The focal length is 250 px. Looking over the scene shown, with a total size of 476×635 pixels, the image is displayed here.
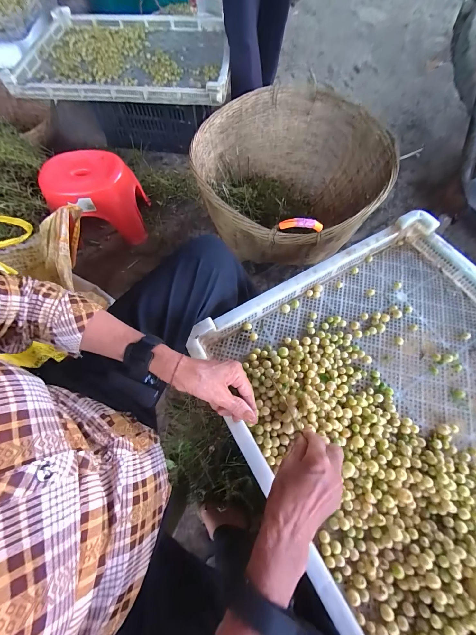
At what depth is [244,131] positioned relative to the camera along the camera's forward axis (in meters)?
0.95

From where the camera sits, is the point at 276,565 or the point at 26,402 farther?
the point at 276,565

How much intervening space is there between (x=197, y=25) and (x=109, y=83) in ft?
1.69

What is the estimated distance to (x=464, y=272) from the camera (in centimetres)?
54.3

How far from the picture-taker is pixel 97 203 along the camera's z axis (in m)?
0.86

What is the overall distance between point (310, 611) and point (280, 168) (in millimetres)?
1300

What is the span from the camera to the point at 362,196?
3.070 ft

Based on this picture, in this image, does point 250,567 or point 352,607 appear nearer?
point 250,567

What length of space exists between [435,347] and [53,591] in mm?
630

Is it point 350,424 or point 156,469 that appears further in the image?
point 350,424

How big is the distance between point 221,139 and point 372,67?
1.55m

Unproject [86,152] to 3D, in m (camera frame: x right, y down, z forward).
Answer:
(-0.514, -0.558, 0.860)

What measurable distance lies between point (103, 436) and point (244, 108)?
1.02m

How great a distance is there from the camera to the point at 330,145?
1.00 m

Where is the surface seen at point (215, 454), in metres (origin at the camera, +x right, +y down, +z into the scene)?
(-0.056, 0.344, 0.640)

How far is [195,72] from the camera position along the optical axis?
3.136ft

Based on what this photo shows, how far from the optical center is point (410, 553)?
0.36 metres

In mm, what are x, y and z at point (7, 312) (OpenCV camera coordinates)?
(-260, -5, 287)

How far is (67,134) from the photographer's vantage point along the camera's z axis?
4.187ft

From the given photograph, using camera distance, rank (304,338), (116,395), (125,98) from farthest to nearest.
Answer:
(125,98), (304,338), (116,395)

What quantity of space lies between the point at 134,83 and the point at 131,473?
4.037ft

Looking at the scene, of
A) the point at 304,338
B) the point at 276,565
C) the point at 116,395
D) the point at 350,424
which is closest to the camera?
the point at 276,565

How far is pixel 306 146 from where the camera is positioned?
40.46 inches
